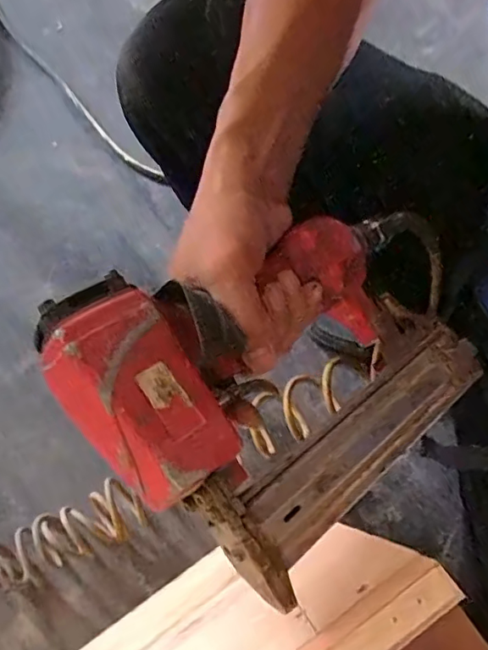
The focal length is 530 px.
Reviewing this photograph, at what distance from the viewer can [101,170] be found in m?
0.800

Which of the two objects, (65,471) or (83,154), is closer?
(65,471)

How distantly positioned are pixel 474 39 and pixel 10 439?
901 millimetres

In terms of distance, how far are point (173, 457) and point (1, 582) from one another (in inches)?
19.97

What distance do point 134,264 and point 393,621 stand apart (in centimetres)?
61.0

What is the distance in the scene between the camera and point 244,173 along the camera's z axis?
1.011 ft

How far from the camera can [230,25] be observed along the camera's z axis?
0.412 m

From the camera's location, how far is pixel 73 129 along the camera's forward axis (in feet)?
2.632

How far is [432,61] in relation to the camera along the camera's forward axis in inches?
35.13

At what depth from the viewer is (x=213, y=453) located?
0.755 ft

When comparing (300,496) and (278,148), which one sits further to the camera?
(278,148)

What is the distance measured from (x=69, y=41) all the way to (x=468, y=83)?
63.2cm

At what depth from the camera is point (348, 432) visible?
284 millimetres

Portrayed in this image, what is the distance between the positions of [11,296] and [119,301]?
546 millimetres

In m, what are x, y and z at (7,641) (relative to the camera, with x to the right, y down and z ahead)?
(-0.291, 0.391, 0.604)

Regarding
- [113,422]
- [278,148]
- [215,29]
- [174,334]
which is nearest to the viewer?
[113,422]

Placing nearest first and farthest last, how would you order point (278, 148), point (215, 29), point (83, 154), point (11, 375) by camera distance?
point (278, 148), point (215, 29), point (11, 375), point (83, 154)

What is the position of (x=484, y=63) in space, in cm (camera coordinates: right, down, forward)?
(36.0, -39.5, 85.6)

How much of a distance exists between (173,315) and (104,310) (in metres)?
0.033

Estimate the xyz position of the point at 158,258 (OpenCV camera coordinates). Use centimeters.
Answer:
(-12.6, -9.5, 75.4)

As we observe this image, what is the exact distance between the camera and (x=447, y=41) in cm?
87.0

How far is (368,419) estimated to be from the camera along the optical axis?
292 mm
